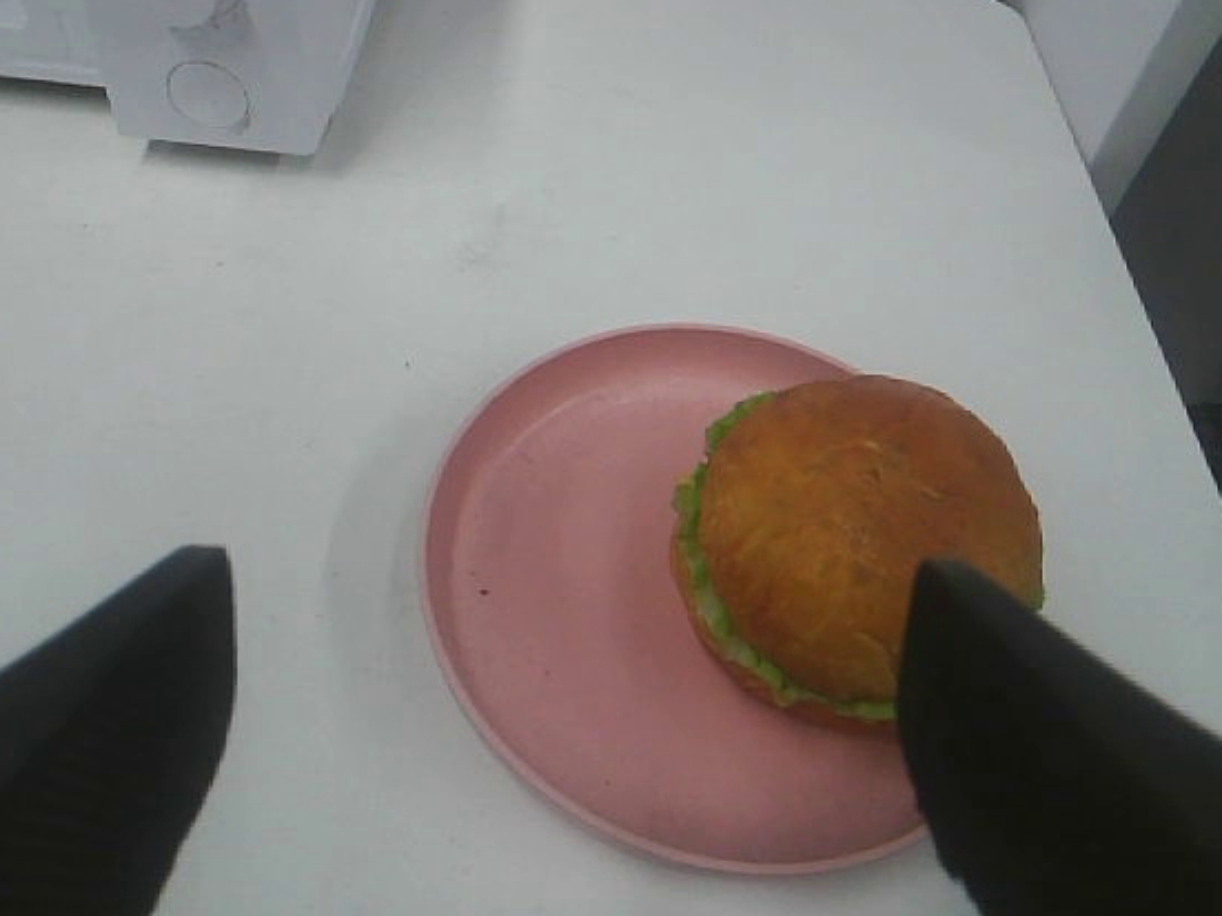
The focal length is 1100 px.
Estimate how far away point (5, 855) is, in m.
0.073
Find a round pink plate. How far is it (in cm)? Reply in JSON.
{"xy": [537, 471], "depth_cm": 41.9}
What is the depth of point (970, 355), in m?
0.483
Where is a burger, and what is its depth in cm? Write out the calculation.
Location: (861, 526)
Opposite edges: (706, 647), (989, 428)
Size in pixels = sqrt((989 - 706)^2 + (647 - 428)^2) = 358 px
True size: about 10.8 cm
Depth = focal length * true size / size in pixels = 1100 * 10.8 / 358 = 33.2 cm
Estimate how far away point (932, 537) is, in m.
0.305
